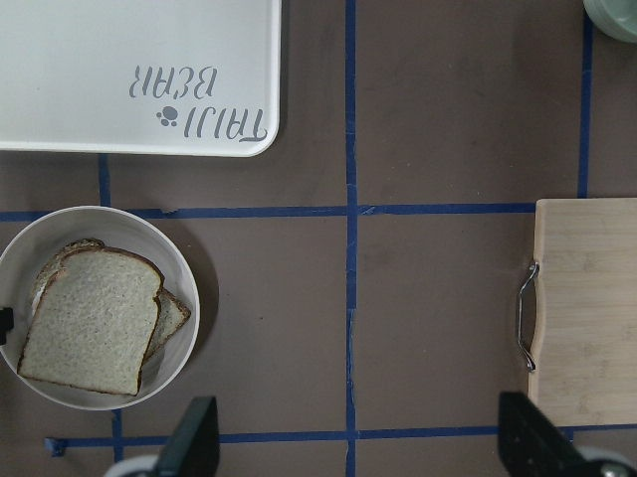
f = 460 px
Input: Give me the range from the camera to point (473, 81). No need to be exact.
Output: 46 cm
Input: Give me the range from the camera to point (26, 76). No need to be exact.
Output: 44 cm
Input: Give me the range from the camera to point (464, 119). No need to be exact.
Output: 46 cm
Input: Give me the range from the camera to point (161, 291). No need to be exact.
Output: 44 cm
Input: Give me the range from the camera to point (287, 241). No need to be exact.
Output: 47 cm
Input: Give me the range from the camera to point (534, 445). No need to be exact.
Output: 12 cm
